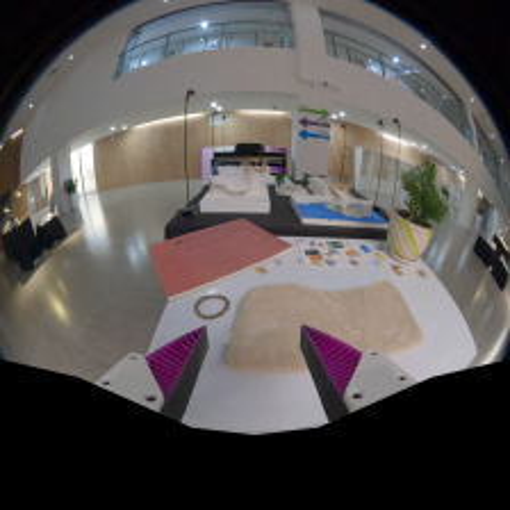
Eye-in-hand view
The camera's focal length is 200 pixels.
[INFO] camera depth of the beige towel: 30.6 cm
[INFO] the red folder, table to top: 2.2 cm
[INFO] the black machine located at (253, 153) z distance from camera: 342.1 cm
